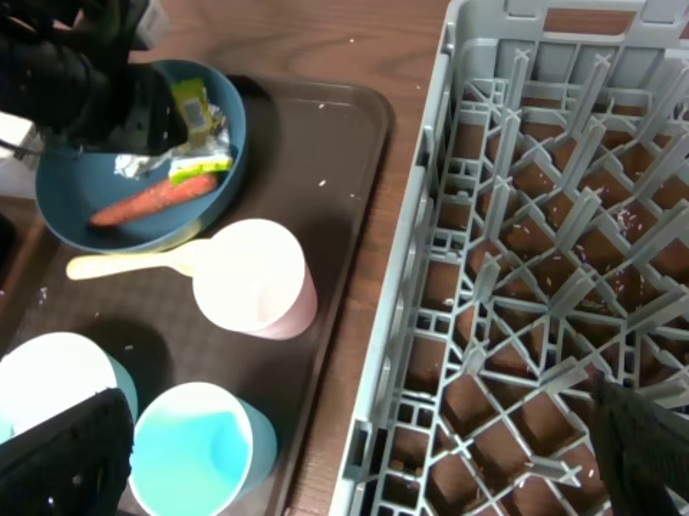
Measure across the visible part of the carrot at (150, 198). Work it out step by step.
Real span ~ 12.6 cm
Endpoints: (89, 221), (217, 175)
Span in pixels = sqrt((217 - 89)**2 + (221 - 175)**2) = 136 px
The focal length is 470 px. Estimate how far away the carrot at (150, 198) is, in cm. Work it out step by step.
Distance from the camera = focal length * real span / span in pixels = 470 * 12.6 / 136 = 43.5 cm
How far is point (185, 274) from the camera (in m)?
0.406
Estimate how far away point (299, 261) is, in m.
0.301
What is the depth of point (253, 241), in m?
0.313
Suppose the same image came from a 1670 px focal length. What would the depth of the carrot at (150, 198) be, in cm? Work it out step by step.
Distance from the camera = focal length * real span / span in pixels = 1670 * 12.6 / 136 = 154.7 cm
